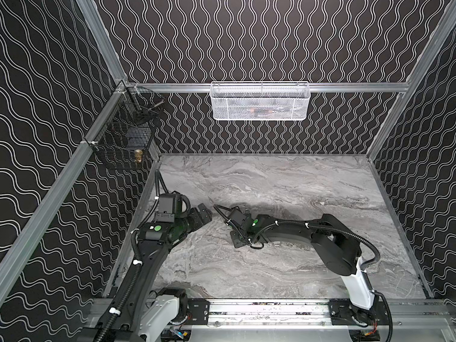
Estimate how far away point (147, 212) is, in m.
1.002
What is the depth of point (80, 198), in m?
0.716
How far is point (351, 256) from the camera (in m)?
0.526
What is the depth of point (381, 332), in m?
0.735
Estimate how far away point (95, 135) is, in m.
0.737
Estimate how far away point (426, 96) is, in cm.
87.4
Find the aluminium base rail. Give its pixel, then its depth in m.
(426, 315), 0.769 m
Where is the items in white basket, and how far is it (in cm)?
(250, 110), 97.5 cm
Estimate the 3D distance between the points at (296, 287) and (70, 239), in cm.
75.0
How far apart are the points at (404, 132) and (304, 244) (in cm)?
79.1
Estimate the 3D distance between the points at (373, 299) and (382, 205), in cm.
51.5
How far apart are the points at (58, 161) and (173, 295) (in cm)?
49.7
